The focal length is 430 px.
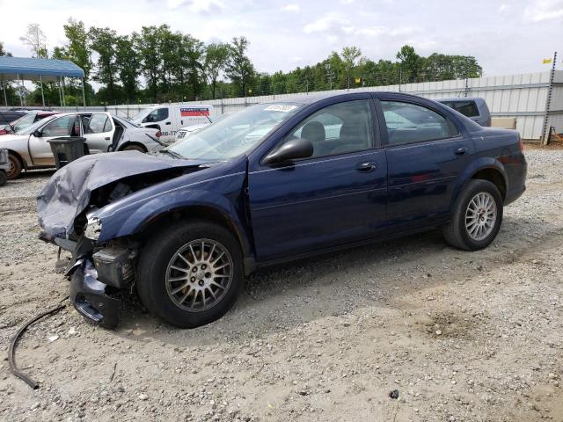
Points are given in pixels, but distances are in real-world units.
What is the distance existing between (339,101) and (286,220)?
1.28 meters

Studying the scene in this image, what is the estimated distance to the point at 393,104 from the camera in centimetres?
425

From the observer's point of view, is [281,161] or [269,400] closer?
[269,400]

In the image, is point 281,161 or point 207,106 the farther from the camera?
point 207,106

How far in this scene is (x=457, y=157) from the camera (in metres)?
4.44

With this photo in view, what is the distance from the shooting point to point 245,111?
14.5ft

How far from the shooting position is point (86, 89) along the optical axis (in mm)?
69062

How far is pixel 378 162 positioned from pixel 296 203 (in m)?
0.96

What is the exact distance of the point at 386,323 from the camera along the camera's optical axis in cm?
330

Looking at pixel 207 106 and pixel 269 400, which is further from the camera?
pixel 207 106

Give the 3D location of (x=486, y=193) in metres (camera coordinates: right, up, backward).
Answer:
(2.22, 0.19, -4.67)

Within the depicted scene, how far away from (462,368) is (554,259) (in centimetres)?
248

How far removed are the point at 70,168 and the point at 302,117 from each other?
86.6 inches

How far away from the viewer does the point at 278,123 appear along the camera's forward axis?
368 centimetres

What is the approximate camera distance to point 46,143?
10.6 metres

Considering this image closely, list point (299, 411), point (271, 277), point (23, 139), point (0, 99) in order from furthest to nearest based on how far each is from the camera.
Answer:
point (0, 99) → point (23, 139) → point (271, 277) → point (299, 411)

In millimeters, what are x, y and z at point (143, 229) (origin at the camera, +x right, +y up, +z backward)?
(-986, -135, -3084)

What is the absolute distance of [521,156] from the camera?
5.04 m

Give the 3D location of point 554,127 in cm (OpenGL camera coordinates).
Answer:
(1035, 318, -1631)

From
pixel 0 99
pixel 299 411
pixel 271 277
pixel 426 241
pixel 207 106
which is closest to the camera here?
pixel 299 411

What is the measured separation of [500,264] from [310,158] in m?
2.33

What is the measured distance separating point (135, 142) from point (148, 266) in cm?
938

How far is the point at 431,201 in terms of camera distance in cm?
430
